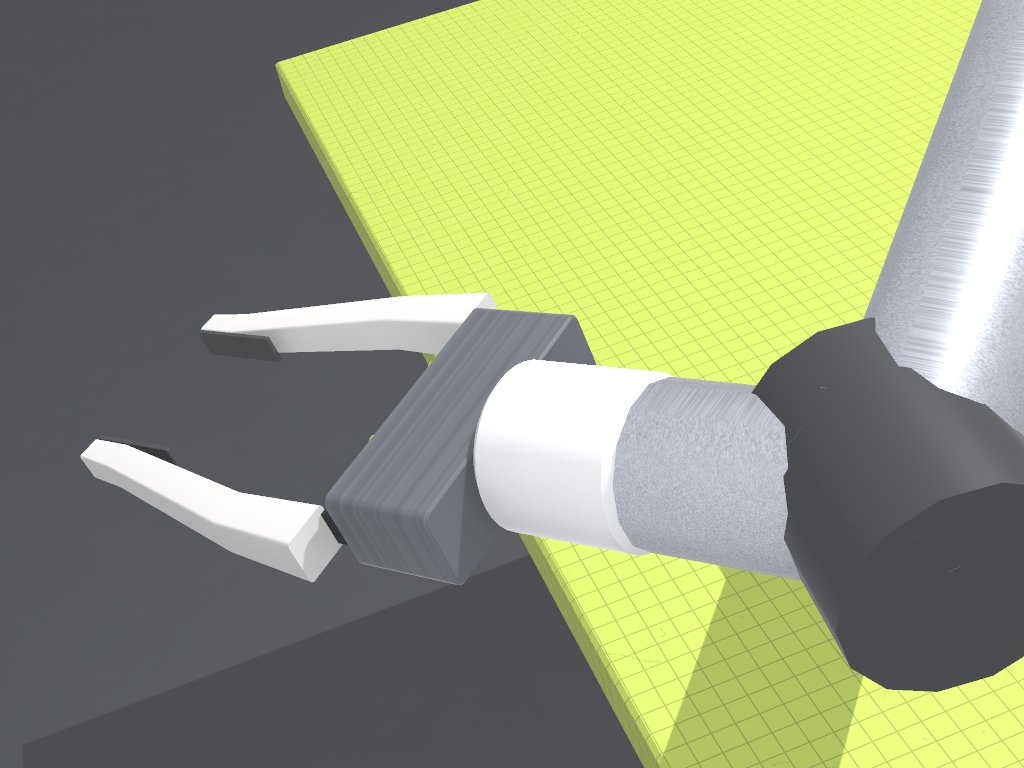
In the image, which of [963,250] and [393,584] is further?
[393,584]

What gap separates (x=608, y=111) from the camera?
882mm

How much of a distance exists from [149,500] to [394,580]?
3.487ft

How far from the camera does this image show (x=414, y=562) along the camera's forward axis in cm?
41.1

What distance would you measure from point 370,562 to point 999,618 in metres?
0.181

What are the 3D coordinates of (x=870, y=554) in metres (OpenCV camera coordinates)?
(0.079, 0.037, 0.313)

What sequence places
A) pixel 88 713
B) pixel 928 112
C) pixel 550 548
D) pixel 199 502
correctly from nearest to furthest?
pixel 199 502
pixel 550 548
pixel 928 112
pixel 88 713

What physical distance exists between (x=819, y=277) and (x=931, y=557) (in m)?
0.396

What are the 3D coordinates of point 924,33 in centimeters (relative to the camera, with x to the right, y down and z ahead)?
(25.7, -21.8, 88.9)

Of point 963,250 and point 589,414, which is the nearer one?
point 963,250

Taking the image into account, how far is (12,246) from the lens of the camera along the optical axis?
7.577ft

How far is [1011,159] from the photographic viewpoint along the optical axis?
367 mm

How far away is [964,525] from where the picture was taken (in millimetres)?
314

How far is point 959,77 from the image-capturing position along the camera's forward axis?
398 millimetres

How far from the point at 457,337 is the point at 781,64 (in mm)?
509

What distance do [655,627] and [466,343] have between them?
15.2cm

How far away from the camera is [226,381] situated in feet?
6.191

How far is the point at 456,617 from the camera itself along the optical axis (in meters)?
1.466

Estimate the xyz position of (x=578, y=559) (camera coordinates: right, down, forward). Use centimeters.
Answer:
(2.7, 7.0, 57.3)

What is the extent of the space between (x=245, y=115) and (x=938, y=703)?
2239 millimetres

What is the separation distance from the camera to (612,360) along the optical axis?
675mm

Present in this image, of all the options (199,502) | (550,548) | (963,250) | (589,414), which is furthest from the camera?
(550,548)

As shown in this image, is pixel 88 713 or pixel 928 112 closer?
pixel 928 112
